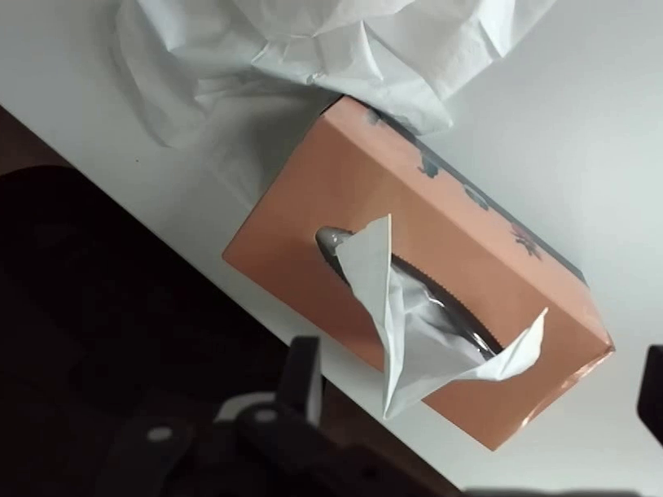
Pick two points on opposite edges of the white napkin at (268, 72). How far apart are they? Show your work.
Actual size ≈ 25.6 cm
Endpoints: (123, 72), (478, 72)
Apparent size = 478 - 123 = 355 px
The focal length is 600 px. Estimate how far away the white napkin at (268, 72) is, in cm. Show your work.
Distance = focal length · actual size / apparent size = 600 · 25.6 / 355 = 43.3 cm
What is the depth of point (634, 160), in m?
0.444
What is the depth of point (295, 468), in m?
0.096
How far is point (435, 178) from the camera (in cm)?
38.7
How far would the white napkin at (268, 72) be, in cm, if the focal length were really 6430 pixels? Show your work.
Distance = focal length · actual size / apparent size = 6430 · 25.6 / 355 = 463.7 cm
